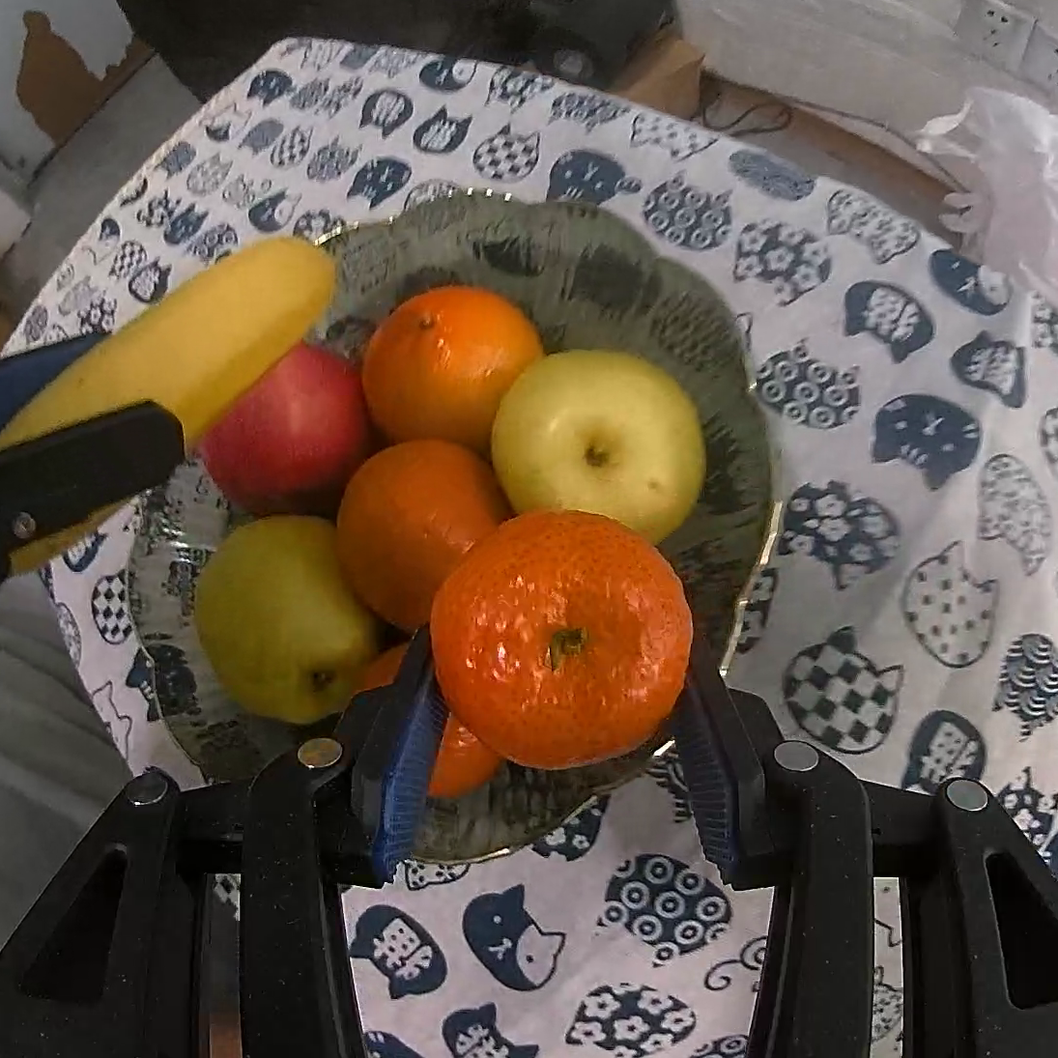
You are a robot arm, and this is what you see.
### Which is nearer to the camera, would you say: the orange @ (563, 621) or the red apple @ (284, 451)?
the orange

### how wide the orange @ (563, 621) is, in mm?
about 43 mm

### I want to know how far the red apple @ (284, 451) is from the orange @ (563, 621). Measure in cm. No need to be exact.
about 15 cm

